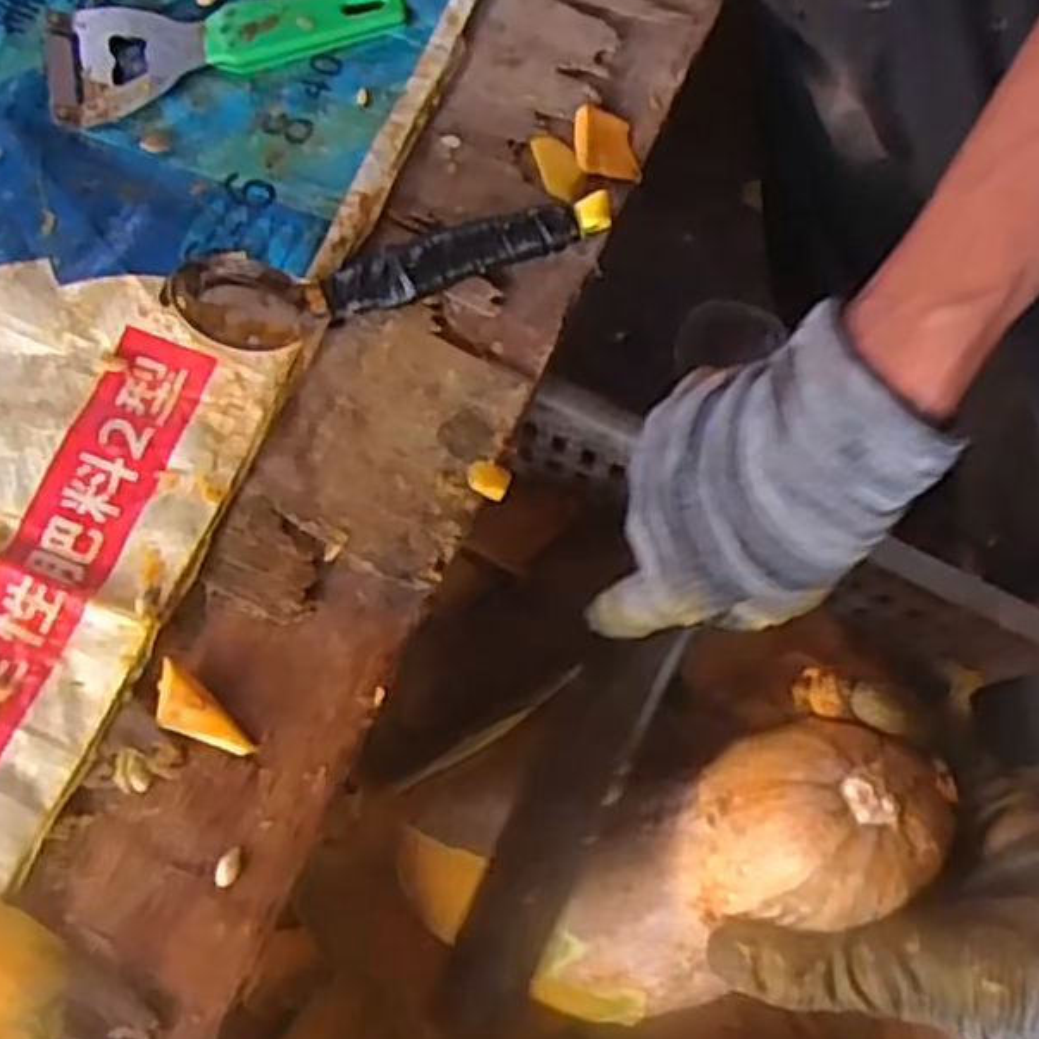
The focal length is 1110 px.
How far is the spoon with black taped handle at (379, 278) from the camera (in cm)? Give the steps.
Edge pixels: (163, 304), (579, 242)
Actual size ≈ 15.9 cm
Apparent size = √((579 − 163)² + (304 − 242)²) = 421 px
Depth = focal length × actual size / apparent size = 1110 × 15.9 / 421 = 41.9 cm
